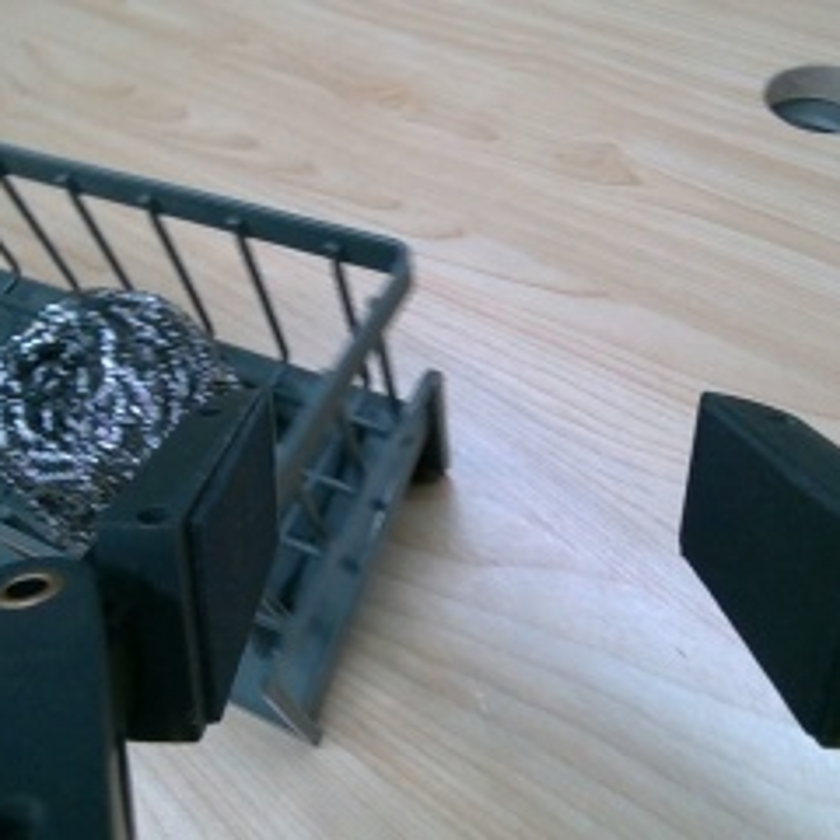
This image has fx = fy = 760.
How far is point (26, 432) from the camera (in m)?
0.159
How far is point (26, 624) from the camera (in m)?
0.062
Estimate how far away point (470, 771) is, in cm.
20.2
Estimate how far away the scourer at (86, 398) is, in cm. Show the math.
True size ≈ 5.2 cm
Endpoints: (4, 485), (173, 308)
Apparent size = √((173 − 4)² + (485 − 308)²) = 245 px
Depth = focal length × true size ÷ apparent size = 760 × 5.2 ÷ 245 = 16.1 cm
